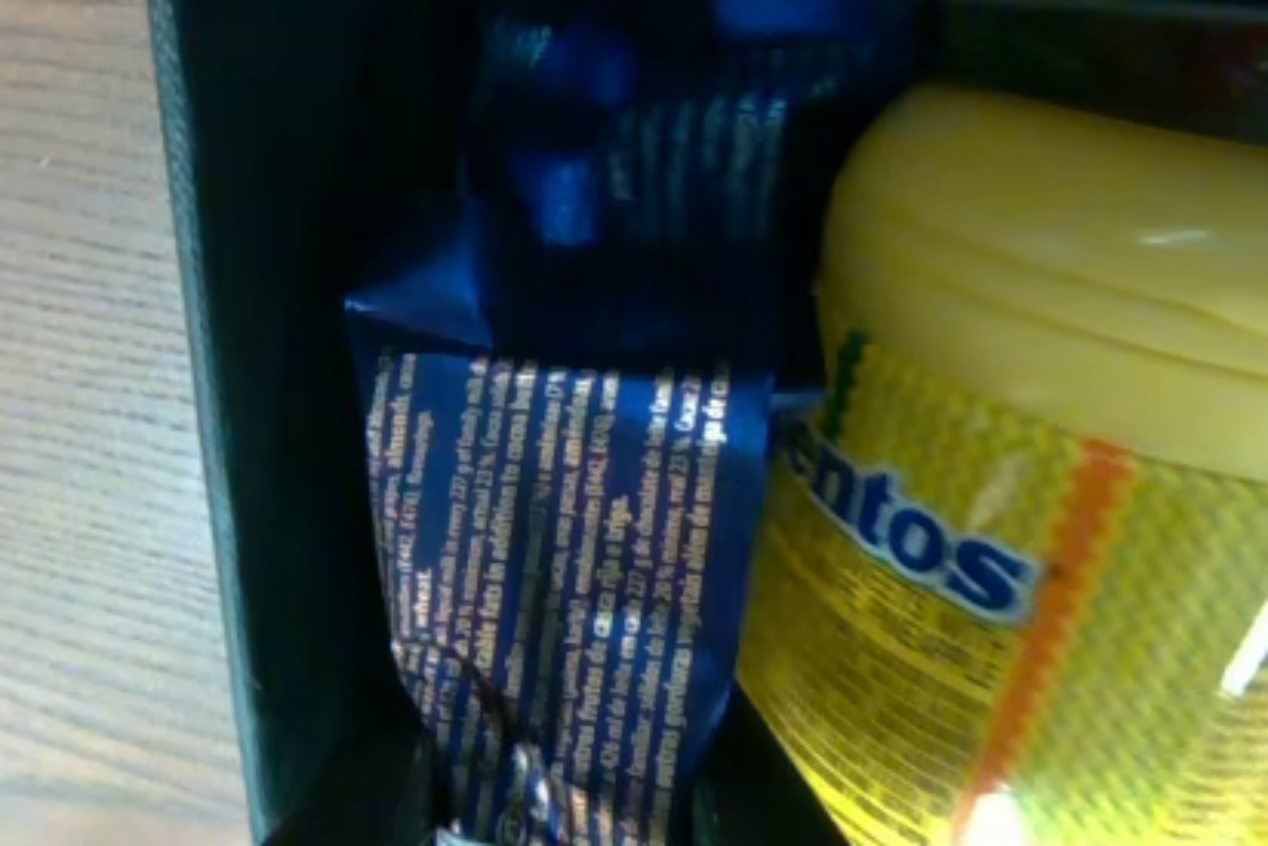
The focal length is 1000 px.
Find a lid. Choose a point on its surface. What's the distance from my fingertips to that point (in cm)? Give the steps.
Where the fingertips would meet: at (539, 712), depth: about 9.5 cm
Lid: at (1241, 306), depth: about 6.3 cm
Forward = object depth - fingertip depth = 6.3 - 9.5 = -3.2 cm
Right of the fingertips: about 4.5 cm
Down from the fingertips: about -3.7 cm
Total distance = sqrt(forward^2 + right^2 + down^2) = sqrt((-3.2)^2 + 4.5^2 + (-3.7)^2) = 6.6 cm
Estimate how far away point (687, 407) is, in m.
0.072
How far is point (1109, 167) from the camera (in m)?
0.068
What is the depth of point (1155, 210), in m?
0.065
